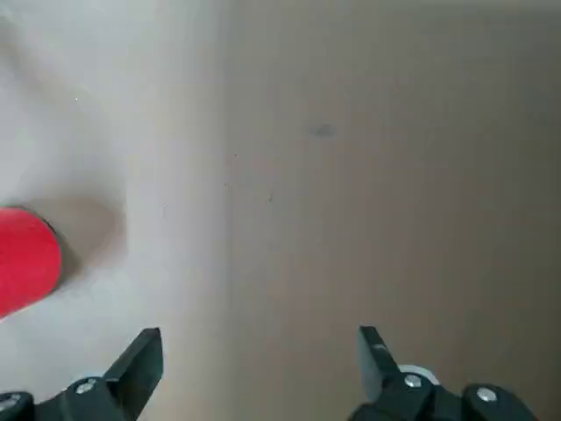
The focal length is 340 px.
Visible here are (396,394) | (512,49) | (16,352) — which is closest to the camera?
(396,394)

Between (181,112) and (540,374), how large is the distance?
842mm

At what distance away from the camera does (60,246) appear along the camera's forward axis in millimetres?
634

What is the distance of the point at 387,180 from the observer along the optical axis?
0.62 metres

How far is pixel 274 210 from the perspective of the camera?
0.62 metres

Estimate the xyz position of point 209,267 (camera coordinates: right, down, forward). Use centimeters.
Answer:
(-13.4, 10.3, 63.6)

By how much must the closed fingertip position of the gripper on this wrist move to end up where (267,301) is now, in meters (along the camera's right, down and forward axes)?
(-0.018, 0.114, 0.487)

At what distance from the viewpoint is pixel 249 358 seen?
25.72 inches

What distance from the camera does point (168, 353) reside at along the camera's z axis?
2.142 feet

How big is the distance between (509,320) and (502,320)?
1.3 cm

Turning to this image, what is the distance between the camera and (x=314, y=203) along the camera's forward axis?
2.046ft

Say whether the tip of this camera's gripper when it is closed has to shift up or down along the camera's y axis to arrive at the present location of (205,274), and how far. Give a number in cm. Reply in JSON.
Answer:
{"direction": "down", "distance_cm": 6.4}

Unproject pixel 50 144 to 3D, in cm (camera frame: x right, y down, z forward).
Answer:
(-42.3, -12.4, 61.6)

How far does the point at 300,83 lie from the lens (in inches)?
23.76

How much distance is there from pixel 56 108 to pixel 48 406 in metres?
0.66

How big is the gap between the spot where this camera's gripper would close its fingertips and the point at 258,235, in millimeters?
476

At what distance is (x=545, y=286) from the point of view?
0.64 metres

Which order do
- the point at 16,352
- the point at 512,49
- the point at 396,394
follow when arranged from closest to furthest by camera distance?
the point at 396,394 → the point at 512,49 → the point at 16,352

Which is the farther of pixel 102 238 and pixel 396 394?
pixel 102 238

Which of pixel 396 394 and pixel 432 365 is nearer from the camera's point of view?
pixel 396 394

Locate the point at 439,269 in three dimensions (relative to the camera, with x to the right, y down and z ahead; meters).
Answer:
(0.296, 0.108, 0.634)

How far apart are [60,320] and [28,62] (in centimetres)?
47.9

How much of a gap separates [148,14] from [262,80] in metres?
0.23

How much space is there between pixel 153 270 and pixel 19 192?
0.939 ft

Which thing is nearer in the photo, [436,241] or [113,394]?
[113,394]

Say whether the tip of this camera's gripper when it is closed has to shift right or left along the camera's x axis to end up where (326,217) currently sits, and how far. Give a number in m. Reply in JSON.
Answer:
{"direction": "right", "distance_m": 0.091}

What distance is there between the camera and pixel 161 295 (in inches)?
25.27
